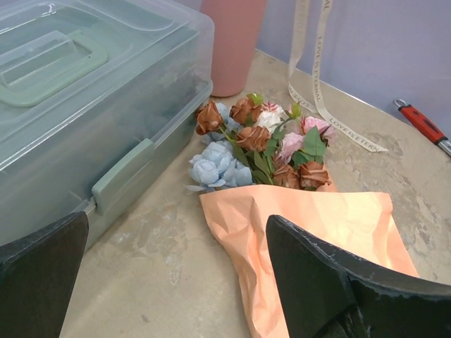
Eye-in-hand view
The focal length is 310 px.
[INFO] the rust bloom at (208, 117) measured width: 34 millimeters.
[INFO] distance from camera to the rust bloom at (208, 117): 441 millimeters.
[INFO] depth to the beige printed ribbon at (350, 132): 609 millimeters.
